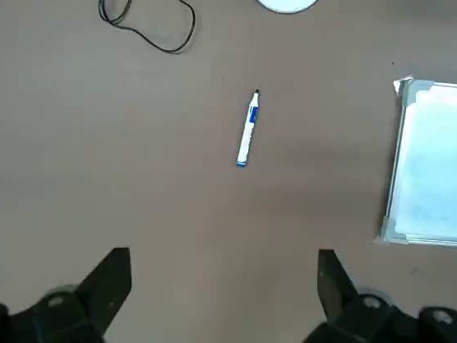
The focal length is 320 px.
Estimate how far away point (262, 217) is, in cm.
58.2
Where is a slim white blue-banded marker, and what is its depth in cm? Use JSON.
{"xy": [253, 106], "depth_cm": 54.8}
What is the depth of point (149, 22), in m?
0.539
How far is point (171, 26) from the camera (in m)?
0.540
